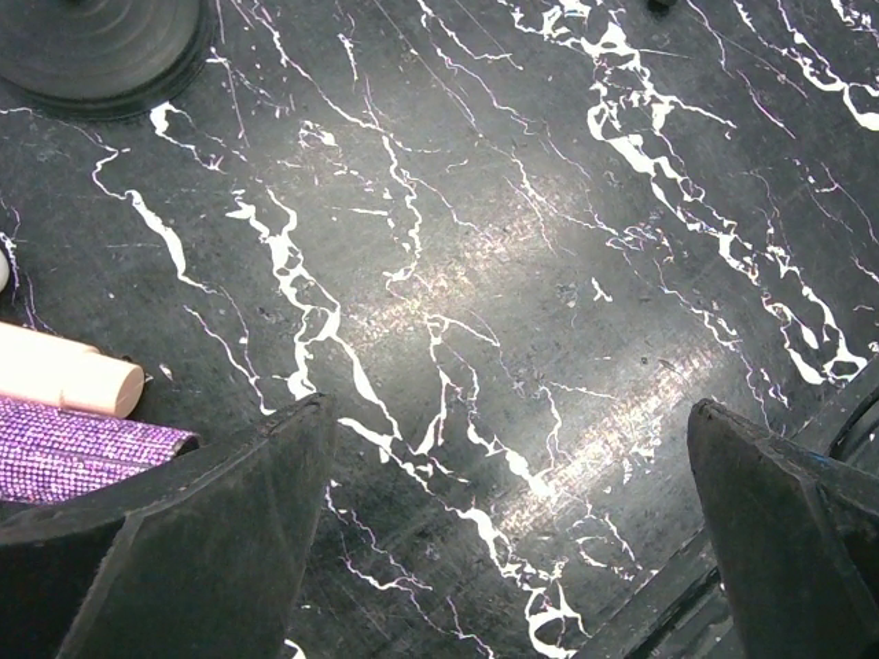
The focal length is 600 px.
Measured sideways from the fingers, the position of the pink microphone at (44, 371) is 20 cm to the left.
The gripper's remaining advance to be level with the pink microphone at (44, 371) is 6 cm.
